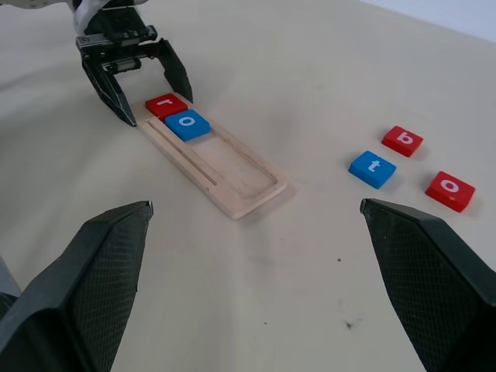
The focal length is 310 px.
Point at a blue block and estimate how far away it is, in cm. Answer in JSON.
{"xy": [370, 168], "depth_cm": 26.1}
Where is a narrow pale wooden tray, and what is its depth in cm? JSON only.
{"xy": [235, 177], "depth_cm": 25.9}
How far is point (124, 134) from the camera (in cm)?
28.6
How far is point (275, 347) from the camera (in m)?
0.171
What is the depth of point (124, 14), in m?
0.293
